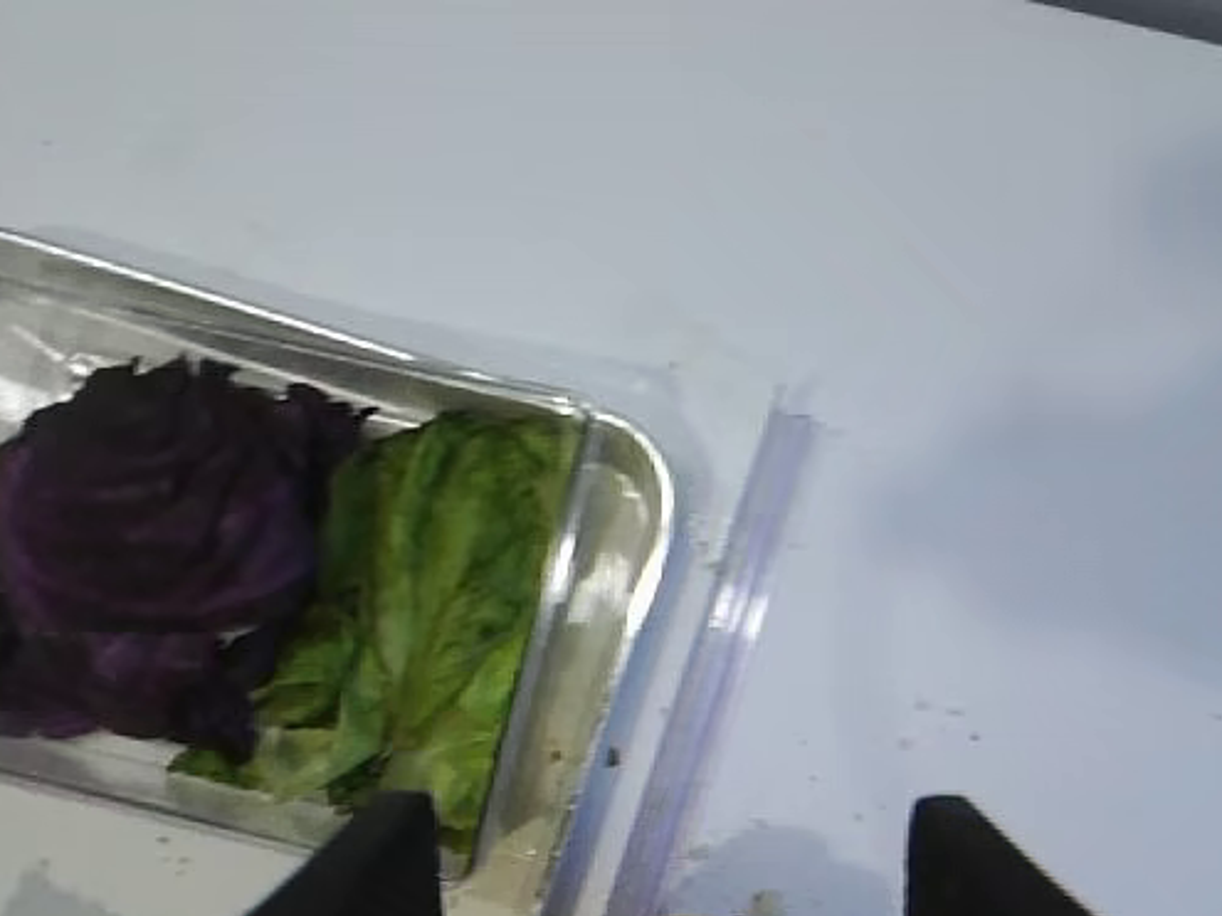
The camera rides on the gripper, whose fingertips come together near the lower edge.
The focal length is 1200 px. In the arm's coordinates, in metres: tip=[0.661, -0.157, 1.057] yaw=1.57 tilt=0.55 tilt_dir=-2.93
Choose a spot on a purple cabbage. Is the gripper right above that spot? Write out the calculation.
Purple cabbage: at (156, 499)
Going straight down, the gripper lands at: (769, 792)
Offset right in the picture ~ -0.162 m
Offset up in the picture ~ 0.078 m
Picture right, in the arm's axes = (cos(yaw), sin(yaw)) = (cos(1.57), sin(1.57)) = (0.001, 1.000)
Picture up, in the arm's axes = (-sin(yaw), cos(yaw)) = (-1.000, 0.001)
Move = offset right * picture right + offset up * picture up = -0.162 * (0.001, 1.000) + 0.078 * (-1.000, 0.001) = (-0.078, -0.162) m
Goal = tip + move = (0.661, -0.157) + (-0.078, -0.162) = (0.583, -0.319) m
Distance to move = sqrt((-0.078)**2 + (-0.162)**2) = 0.180 m
Lined up (within 0.02 m)? 0.180 >= 0.02, so no
